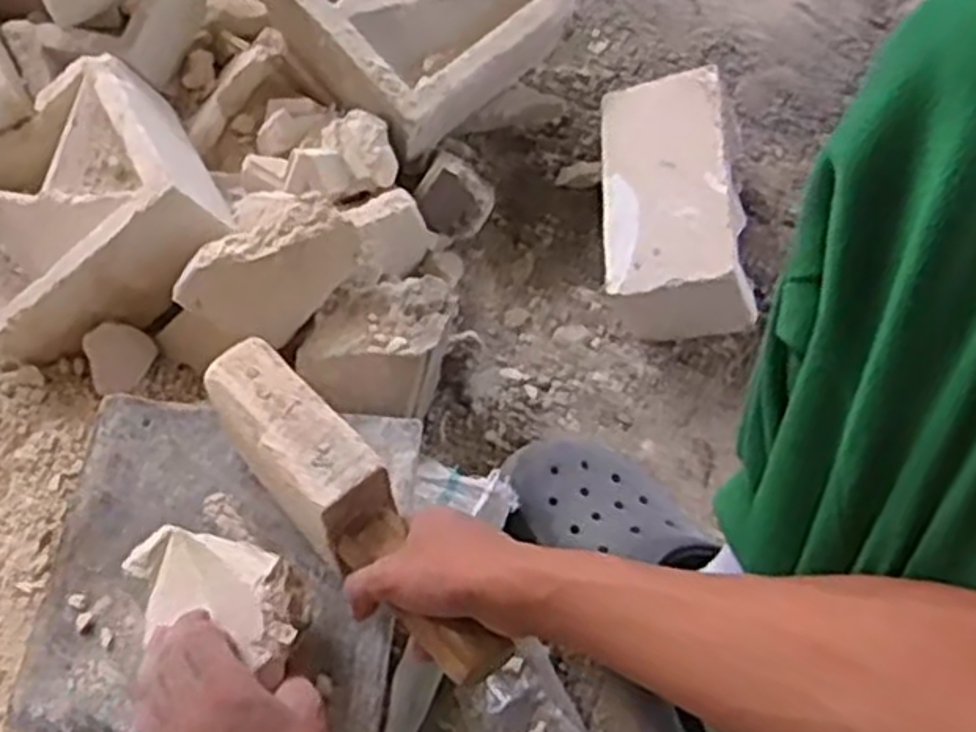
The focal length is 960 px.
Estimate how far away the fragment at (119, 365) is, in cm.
79.2
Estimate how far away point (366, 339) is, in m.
0.728
